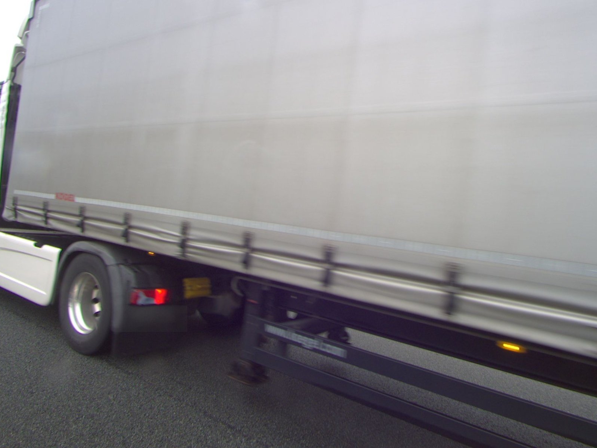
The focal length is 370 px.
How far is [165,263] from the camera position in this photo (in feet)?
11.7

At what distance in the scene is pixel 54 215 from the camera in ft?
13.7

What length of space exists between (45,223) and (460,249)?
14.5 feet

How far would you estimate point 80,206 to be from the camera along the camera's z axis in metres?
3.84

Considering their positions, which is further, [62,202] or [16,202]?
[16,202]

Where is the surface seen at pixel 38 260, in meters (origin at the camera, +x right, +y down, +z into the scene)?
(-2.98, 0.40, 4.40)

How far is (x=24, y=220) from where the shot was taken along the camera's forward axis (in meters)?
4.72

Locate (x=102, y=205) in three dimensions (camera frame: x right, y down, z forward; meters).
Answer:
(-1.87, -0.16, 3.64)

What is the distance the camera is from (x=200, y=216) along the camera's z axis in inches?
109

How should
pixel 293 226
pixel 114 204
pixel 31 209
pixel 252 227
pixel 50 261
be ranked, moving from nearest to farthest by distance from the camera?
pixel 293 226 < pixel 252 227 < pixel 114 204 < pixel 50 261 < pixel 31 209

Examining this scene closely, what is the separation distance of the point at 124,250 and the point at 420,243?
288 cm

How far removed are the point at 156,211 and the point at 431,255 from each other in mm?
2265

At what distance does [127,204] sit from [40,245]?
5.90 feet

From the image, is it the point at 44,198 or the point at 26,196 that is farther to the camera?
the point at 26,196

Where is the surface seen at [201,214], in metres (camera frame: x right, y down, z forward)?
(-0.71, -0.07, 2.76)

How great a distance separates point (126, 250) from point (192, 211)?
122cm

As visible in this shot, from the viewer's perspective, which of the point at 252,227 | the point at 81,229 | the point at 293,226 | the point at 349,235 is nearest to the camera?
the point at 349,235

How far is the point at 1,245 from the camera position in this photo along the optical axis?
192 inches

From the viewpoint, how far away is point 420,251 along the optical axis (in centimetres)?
188

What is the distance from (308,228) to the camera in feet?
7.42

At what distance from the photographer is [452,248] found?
1.87 meters

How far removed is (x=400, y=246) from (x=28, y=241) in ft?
15.3

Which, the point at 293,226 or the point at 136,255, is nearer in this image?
the point at 293,226
